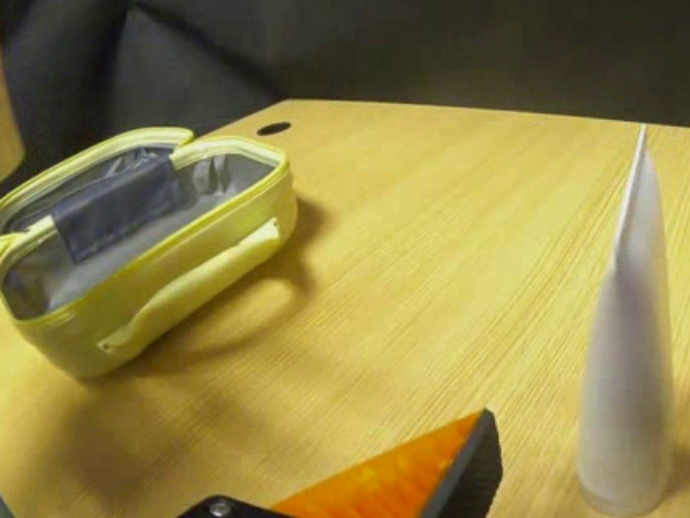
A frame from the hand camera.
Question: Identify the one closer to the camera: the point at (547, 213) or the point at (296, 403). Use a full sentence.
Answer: Looking at the point at (547, 213) and the point at (296, 403), what sits nearer the lens is the point at (296, 403).

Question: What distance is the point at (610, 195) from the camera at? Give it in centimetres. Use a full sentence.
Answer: In this image, the depth of the point at (610, 195) is roughly 36.4 centimetres.

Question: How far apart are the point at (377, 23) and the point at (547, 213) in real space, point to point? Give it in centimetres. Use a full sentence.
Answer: The estimated distance from the point at (547, 213) to the point at (377, 23) is 39.6 centimetres.

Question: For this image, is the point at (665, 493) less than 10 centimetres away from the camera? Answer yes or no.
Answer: no

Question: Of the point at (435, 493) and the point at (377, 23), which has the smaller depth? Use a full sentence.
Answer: Between the point at (377, 23) and the point at (435, 493), the nearer to the camera turns out to be the point at (435, 493).

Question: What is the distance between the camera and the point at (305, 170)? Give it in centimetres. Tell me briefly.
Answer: The camera depth at the point at (305, 170) is 57.3 centimetres.

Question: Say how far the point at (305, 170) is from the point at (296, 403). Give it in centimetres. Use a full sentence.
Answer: The distance of the point at (305, 170) from the point at (296, 403) is about 34.7 centimetres.

